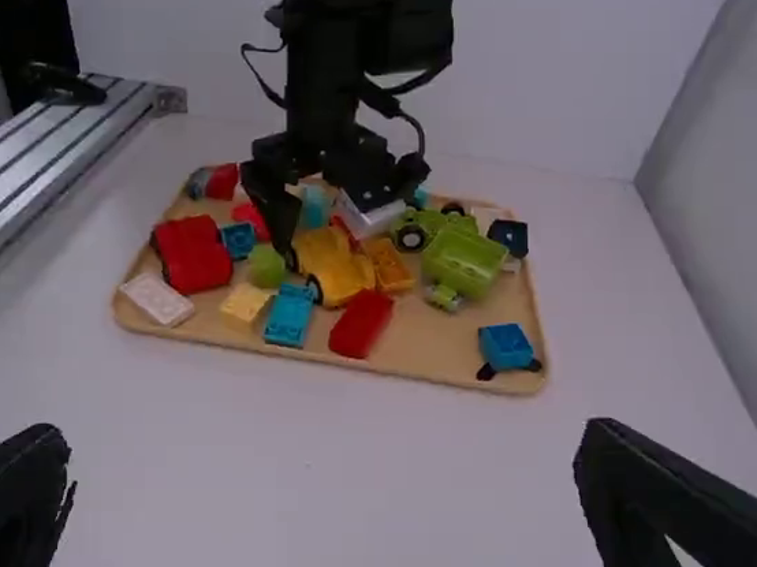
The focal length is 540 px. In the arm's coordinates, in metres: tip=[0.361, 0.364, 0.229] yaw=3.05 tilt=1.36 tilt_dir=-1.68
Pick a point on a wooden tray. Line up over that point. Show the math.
Wooden tray: pixel (428, 365)
Going straight down, the gripper lands: below the image
Gap right in the image ≈ 0.109 m
Gap up in the image ≈ 0.243 m
Image right, in the arm's axes = (cos(yaw), sin(yaw)) = (cos(3.05), sin(3.05)) = (-0.996, 0.091)
Image up, in the arm's axes = (-sin(yaw), cos(yaw)) = (-0.091, -0.996)
Move = gap right × image right + gap up × image up = 0.109 × (-0.996, 0.091) + 0.243 × (-0.091, -0.996) = (-0.131, -0.232) m
Goal = tip + move = (0.361, 0.364) + (-0.131, -0.232) = (0.230, 0.132) m
Distance to move = √((-0.131)² + (-0.232)²) = 0.266 m
Lined up before the move (within 0.02 m)? 0.266 ≥ 0.02, so no
